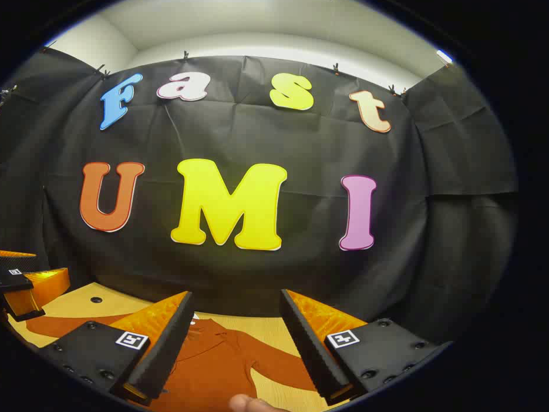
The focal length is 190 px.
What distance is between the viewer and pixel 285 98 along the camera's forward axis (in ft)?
2.338

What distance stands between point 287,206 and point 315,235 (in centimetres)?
15.2

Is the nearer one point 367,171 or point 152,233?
point 152,233

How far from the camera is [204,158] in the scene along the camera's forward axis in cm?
59.5

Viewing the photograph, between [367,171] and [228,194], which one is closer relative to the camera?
[228,194]

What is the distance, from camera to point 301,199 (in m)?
0.640

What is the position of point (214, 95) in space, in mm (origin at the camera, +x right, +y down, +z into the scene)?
(-229, -536, 644)

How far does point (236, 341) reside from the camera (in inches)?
17.32

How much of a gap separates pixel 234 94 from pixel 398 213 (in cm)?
91.1

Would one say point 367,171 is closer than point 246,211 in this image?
No

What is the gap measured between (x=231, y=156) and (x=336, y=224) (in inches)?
18.06

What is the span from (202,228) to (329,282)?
52.6cm

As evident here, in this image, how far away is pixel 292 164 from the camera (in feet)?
2.142

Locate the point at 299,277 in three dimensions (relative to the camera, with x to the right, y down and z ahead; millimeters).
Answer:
(98, 289, 635)

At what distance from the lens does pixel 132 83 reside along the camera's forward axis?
55.0 cm

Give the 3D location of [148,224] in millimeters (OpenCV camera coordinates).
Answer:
(-418, 72, 530)

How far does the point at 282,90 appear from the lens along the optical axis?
720mm

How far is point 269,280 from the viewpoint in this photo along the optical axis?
0.612 metres

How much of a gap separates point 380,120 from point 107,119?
131.5 cm

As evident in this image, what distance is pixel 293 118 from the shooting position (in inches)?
27.32

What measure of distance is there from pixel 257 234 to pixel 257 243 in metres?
0.033
